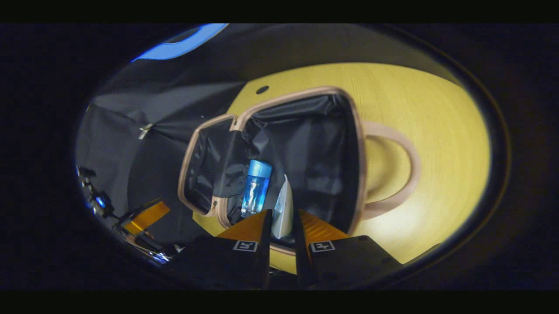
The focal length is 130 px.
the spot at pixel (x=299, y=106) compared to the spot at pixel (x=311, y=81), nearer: the spot at pixel (x=299, y=106)
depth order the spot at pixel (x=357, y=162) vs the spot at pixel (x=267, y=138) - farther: the spot at pixel (x=267, y=138)
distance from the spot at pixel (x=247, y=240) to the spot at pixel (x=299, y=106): 23 cm
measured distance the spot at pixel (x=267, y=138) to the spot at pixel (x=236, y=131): 7 cm
